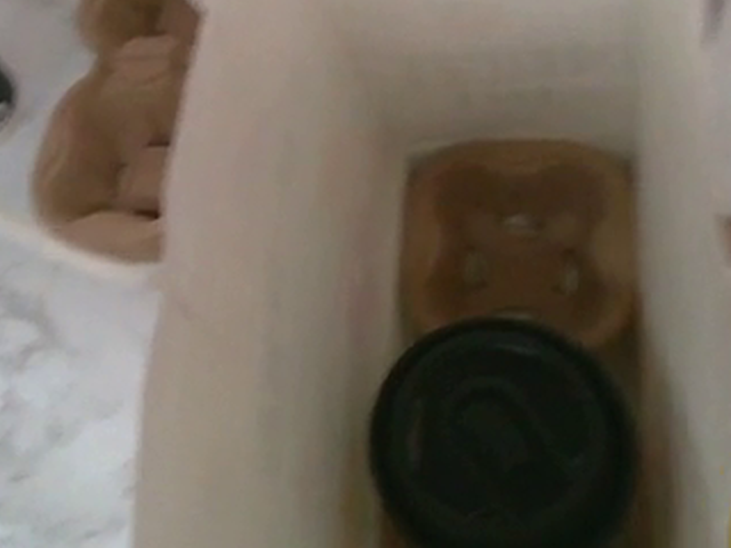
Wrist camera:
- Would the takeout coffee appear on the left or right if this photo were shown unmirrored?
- right
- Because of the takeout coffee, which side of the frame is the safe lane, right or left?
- left
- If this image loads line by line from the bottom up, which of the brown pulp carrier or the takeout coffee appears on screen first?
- the takeout coffee
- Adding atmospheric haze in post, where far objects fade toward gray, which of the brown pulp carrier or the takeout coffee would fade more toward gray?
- the brown pulp carrier
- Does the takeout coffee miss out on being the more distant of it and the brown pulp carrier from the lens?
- yes
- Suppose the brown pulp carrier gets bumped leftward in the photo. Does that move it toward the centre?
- yes
